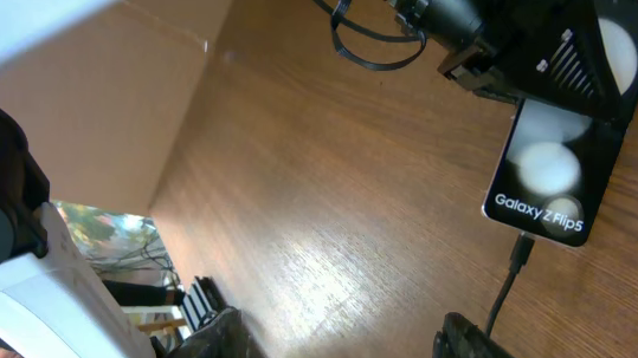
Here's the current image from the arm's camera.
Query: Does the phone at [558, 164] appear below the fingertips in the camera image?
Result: no
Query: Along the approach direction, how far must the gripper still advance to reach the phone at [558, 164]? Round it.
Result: approximately 14 centimetres
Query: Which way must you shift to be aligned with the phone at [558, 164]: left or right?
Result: right
